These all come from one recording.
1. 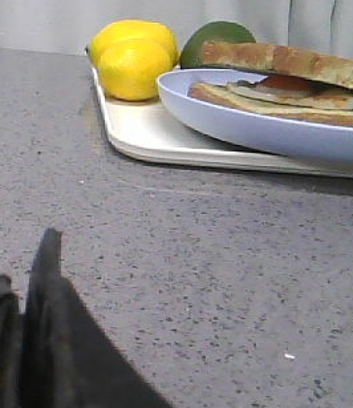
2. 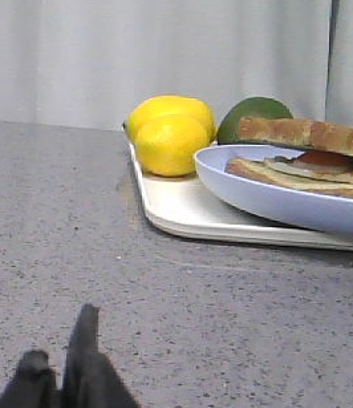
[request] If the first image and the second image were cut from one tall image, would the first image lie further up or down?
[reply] Down.
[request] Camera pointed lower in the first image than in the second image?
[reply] Yes.
